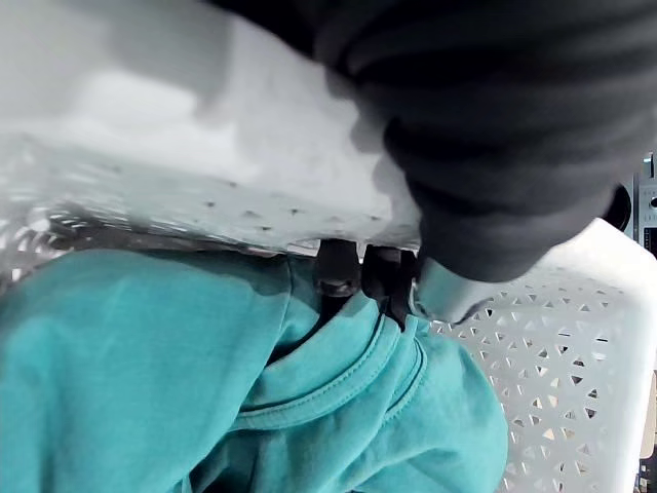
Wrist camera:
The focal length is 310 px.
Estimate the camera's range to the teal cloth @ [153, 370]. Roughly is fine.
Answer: 9 cm.
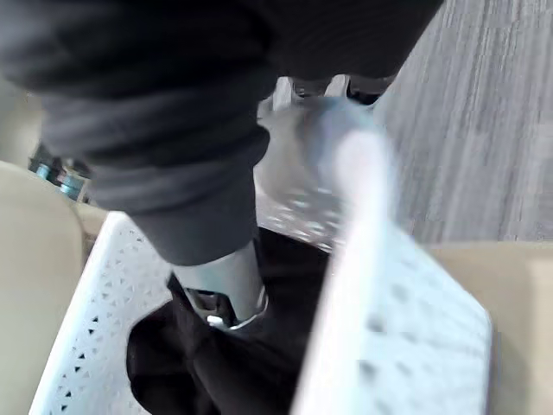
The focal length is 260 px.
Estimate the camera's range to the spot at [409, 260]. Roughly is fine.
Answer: 8 cm.
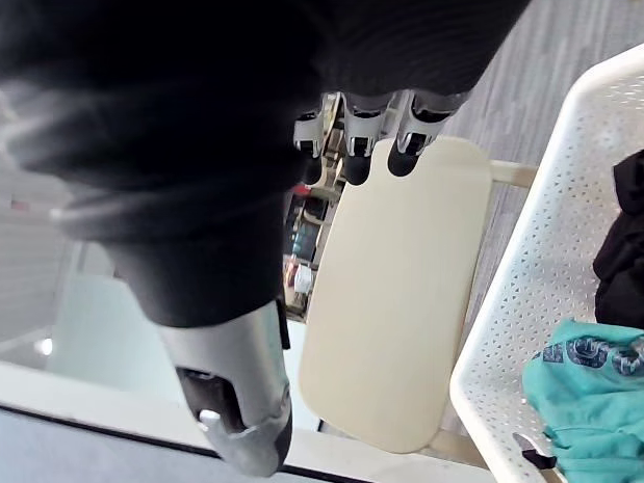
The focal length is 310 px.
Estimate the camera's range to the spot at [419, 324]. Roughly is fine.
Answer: 40 cm.
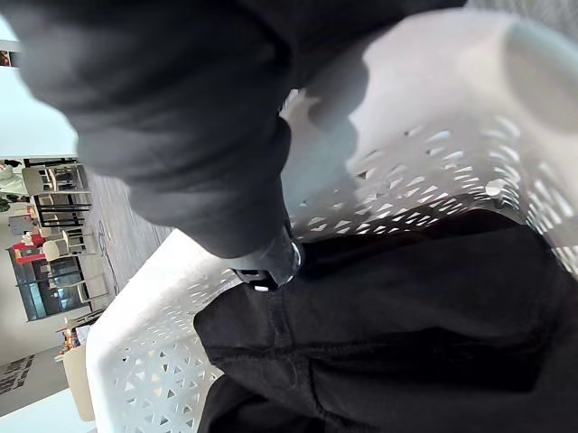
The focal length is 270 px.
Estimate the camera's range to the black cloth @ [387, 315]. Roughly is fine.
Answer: 12 cm.
